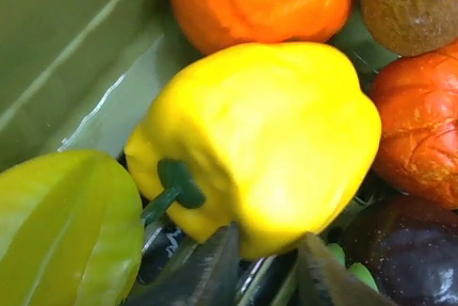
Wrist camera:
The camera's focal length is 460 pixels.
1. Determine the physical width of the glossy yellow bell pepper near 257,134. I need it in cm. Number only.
8.2
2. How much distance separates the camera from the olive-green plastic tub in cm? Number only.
13.3
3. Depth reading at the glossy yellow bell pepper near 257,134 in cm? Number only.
13.6
